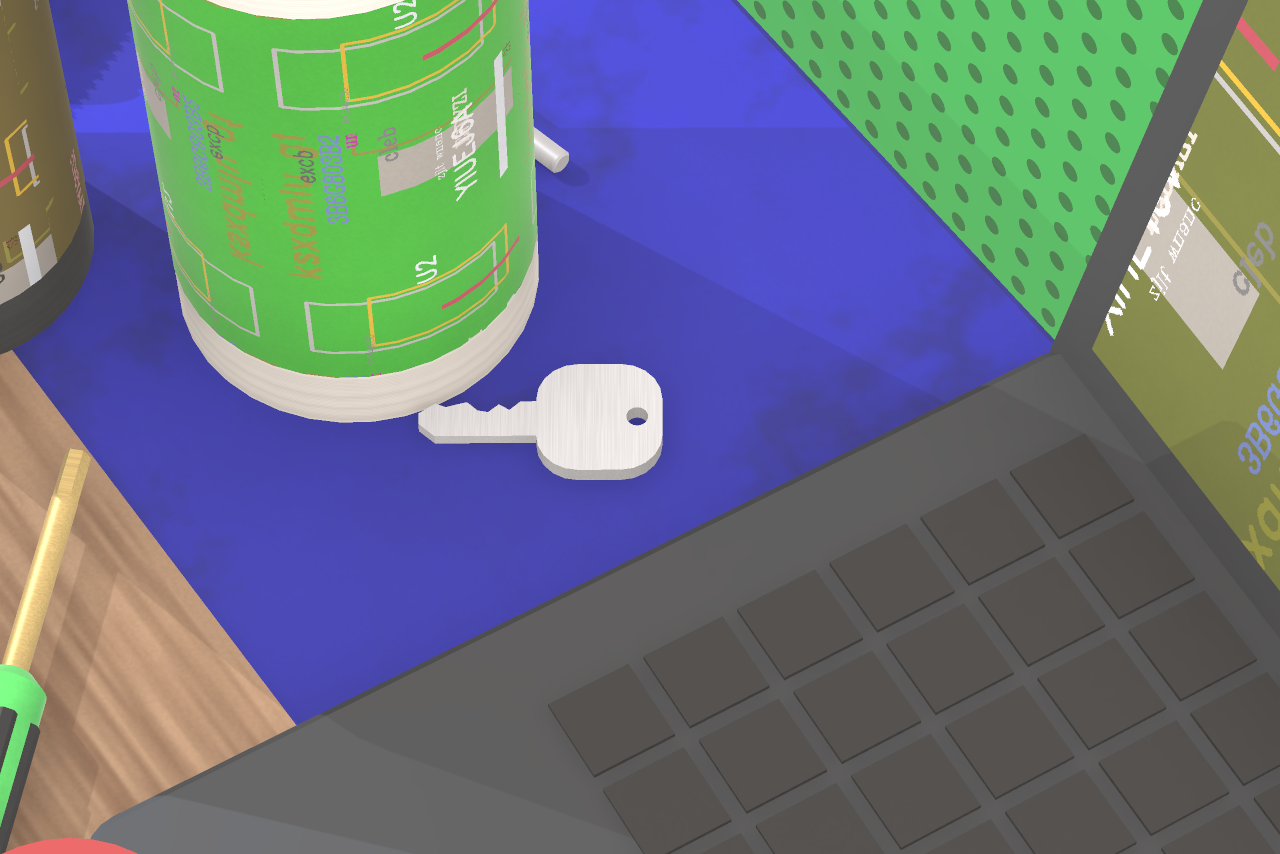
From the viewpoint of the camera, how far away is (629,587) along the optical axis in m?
0.690

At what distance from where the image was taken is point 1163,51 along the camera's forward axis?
1.126 metres

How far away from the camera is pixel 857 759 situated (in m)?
0.671

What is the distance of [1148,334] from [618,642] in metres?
0.108

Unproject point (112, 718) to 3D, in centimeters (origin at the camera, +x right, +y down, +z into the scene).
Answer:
(-9.3, 5.1, 69.0)

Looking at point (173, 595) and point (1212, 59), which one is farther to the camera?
point (173, 595)

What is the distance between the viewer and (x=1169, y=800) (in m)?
0.666

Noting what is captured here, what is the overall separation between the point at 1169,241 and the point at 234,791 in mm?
187

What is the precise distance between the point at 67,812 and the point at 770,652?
125 mm

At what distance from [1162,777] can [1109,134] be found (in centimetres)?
53.6

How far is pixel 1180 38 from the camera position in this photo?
111.4 centimetres

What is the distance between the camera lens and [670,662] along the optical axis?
681mm

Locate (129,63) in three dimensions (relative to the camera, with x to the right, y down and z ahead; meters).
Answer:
(-0.100, -0.072, 0.771)

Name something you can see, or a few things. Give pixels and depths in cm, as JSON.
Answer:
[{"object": "key", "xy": [570, 422], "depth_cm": 72.0}]

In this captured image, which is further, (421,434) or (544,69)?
(544,69)

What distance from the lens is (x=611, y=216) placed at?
75.0 cm

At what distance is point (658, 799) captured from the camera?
66.6 centimetres
